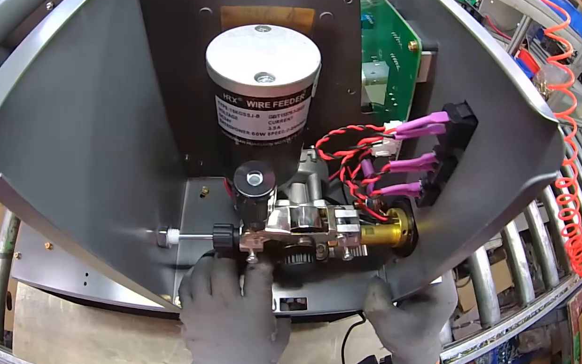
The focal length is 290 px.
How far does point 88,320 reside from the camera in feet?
1.124

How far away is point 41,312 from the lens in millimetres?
320

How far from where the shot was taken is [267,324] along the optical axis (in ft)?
0.690

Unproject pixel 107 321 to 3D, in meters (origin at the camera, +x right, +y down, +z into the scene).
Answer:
(-0.284, 0.227, 0.352)

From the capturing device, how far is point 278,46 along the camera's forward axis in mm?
144

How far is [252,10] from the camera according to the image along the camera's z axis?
0.155 metres

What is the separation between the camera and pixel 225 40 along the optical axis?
0.471ft

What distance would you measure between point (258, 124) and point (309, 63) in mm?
42

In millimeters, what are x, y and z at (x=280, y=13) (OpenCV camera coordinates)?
(-4, -105, 159)

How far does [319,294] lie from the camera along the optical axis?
263 millimetres

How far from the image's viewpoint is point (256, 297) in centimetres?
20.9

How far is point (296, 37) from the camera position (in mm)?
151

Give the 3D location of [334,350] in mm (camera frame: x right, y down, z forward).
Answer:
(72, 251, 378)
